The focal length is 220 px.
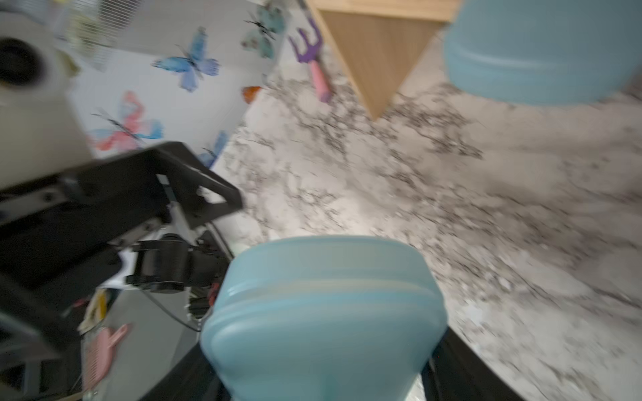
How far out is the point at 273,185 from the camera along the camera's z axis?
0.485m

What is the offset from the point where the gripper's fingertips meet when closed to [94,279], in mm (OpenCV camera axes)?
(-139, -5, 41)

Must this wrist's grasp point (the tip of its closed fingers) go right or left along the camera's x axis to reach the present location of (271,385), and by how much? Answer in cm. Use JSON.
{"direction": "left", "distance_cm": 1.6}

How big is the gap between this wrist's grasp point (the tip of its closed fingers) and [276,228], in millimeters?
363

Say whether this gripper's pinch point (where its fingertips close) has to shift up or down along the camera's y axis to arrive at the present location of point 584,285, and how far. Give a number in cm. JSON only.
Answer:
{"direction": "down", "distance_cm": 3.0}

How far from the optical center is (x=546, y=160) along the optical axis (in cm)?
26.5

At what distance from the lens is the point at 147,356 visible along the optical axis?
532 mm

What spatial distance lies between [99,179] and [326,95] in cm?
41.1

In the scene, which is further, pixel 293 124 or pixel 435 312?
pixel 293 124

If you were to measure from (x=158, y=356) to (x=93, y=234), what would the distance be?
54.6 centimetres

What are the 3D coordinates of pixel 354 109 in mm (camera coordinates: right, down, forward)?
(62, -161, 433)

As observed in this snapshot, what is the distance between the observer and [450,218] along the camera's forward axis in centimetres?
29.8

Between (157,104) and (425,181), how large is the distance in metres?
0.624

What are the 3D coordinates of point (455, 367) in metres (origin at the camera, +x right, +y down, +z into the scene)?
(0.042, 0.049, 0.070)

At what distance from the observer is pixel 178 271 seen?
37.9cm

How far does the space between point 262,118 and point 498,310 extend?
0.571 metres

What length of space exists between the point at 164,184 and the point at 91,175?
0.043 metres

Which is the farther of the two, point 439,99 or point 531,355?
point 439,99

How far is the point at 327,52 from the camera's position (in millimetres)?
518

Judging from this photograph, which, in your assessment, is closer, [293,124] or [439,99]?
[439,99]

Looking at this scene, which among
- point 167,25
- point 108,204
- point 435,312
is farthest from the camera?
point 167,25

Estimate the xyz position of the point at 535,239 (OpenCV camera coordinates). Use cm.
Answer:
(23.8, 4.2, 25.0)

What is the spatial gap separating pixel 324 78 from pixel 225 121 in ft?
1.140

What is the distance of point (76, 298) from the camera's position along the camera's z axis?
130 millimetres

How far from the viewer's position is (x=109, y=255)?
141 millimetres

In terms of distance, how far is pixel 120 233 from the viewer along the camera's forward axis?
147 millimetres

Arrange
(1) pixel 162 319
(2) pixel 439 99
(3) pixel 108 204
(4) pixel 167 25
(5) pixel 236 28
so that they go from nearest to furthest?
(3) pixel 108 204 → (2) pixel 439 99 → (4) pixel 167 25 → (1) pixel 162 319 → (5) pixel 236 28
